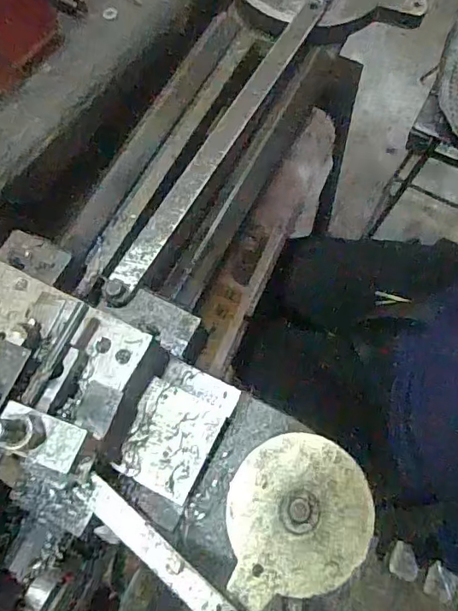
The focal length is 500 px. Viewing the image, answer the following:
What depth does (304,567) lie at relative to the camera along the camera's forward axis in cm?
34.2

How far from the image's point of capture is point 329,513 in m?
0.35

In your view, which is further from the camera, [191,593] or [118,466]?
[118,466]

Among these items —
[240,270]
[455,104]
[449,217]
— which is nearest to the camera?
[240,270]

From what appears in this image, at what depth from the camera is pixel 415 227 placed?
1330 mm

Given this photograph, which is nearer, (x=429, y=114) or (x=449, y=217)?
(x=429, y=114)

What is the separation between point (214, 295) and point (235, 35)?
300 mm

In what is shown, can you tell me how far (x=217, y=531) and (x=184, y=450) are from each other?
6.1cm

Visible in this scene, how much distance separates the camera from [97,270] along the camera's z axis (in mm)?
476

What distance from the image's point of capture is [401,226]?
1337mm

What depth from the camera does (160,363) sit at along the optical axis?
1.339 ft

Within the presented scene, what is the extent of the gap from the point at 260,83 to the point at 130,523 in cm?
39.9

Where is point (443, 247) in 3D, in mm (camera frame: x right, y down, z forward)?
(284, -77, 631)

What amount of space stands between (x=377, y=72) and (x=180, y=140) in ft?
3.57

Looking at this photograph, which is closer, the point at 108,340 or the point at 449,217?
the point at 108,340

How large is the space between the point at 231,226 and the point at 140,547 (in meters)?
0.33

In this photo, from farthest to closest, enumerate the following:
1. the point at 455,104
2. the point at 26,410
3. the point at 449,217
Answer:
the point at 449,217, the point at 455,104, the point at 26,410

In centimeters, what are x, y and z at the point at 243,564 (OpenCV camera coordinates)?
(1.1, 16.9, 34.6)

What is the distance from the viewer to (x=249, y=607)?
338 millimetres

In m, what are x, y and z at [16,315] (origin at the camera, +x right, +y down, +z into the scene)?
(-0.152, 0.006, 0.374)

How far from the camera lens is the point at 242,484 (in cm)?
35.4

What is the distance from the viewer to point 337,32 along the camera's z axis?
521mm

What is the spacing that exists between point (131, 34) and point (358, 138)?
3.396 ft
